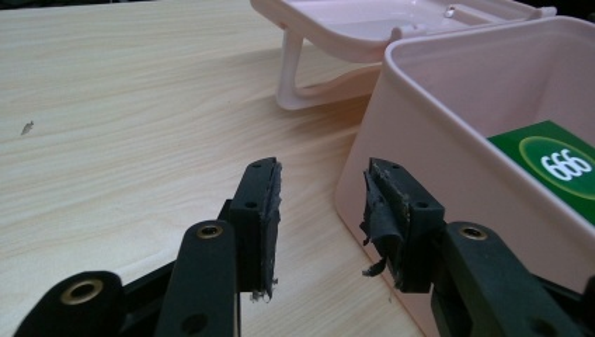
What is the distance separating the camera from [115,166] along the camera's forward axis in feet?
0.77

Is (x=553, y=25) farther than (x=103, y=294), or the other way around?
(x=553, y=25)

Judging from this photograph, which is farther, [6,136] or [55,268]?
[6,136]

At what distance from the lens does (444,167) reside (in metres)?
0.13

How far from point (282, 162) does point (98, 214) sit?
5.54 inches

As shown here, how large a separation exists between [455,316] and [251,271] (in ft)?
0.16

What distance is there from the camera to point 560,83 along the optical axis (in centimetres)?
25.5

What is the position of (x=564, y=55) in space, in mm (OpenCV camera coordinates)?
(218, -93, 247)

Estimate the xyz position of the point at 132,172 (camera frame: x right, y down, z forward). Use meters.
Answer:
(-0.127, 0.002, 0.233)

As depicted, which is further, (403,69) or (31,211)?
(31,211)

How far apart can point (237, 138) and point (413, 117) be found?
17.2 centimetres

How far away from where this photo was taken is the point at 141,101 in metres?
0.28

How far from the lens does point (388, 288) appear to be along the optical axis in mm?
205

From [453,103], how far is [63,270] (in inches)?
11.44

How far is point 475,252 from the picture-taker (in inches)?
2.47

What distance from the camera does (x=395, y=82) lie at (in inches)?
5.59

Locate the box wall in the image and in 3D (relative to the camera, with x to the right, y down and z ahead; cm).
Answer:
(423, 141), at (5.7, -1.3, 13.9)

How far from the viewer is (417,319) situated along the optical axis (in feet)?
0.62
